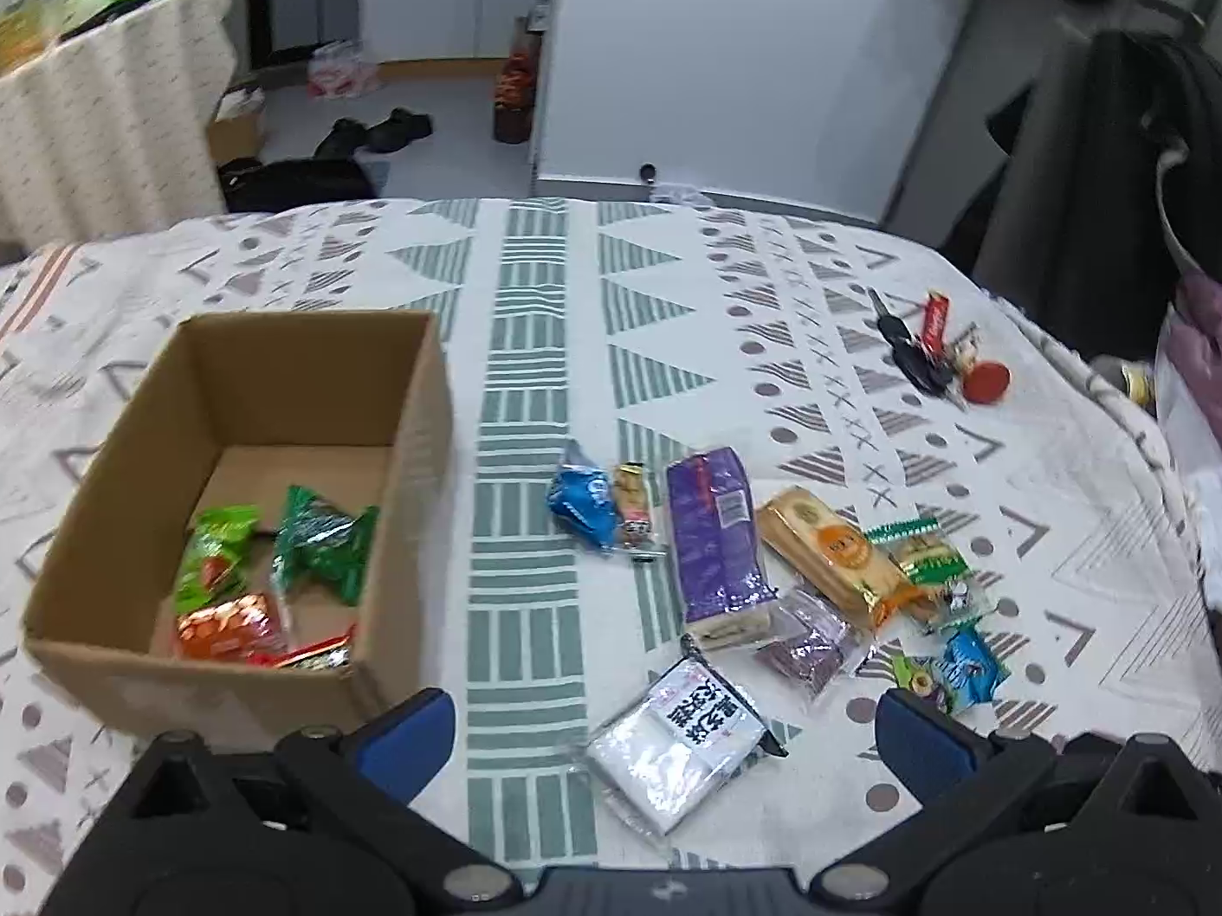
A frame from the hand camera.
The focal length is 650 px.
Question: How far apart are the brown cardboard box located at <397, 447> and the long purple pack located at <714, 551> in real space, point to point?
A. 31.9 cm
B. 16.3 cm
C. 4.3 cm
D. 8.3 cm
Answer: B

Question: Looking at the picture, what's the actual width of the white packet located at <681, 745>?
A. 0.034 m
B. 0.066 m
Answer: B

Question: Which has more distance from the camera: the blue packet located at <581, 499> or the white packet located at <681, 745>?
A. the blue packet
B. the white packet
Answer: A

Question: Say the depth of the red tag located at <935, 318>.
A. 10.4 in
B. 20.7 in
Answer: B

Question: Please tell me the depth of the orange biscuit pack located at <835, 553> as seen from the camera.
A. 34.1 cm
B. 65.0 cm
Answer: A

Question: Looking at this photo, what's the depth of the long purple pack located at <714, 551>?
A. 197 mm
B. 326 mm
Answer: B

